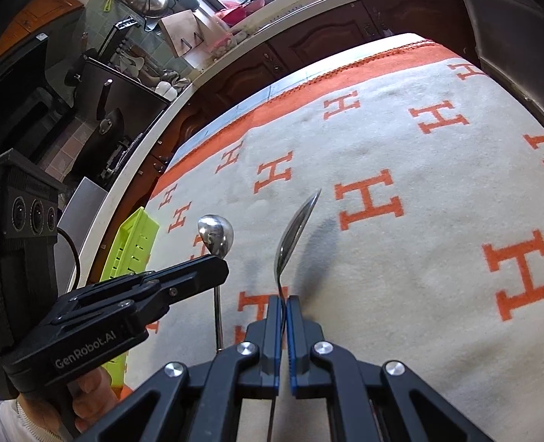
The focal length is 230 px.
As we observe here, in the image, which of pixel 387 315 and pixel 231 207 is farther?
pixel 231 207

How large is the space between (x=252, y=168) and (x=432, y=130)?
0.197 m

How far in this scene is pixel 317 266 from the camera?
151mm

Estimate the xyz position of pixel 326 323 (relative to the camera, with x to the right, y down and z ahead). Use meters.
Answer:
(0.032, 0.060, 0.125)

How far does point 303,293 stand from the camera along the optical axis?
0.480ft

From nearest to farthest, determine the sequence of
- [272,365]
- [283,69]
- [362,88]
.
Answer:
[272,365] → [362,88] → [283,69]

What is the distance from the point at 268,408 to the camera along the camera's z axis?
0.363 feet

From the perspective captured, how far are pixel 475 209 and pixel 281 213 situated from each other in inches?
5.94

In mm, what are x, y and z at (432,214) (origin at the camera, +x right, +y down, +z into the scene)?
(98, -6, 119)

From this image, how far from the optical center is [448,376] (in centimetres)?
6.8

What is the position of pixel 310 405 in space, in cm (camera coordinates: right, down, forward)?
(2.1, 10.4, 10.0)

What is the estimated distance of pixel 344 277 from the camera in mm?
135

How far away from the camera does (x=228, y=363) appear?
0.067 m

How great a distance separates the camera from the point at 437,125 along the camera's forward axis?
5.77 inches

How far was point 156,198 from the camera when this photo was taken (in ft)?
1.543

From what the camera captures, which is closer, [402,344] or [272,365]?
[272,365]

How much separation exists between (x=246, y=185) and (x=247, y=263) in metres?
0.101

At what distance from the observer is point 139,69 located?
0.829 metres

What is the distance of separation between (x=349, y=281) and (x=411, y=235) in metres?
0.047

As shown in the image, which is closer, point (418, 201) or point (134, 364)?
point (418, 201)

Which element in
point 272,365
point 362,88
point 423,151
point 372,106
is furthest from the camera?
point 362,88

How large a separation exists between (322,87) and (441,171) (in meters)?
0.235

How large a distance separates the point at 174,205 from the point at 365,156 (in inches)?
12.33
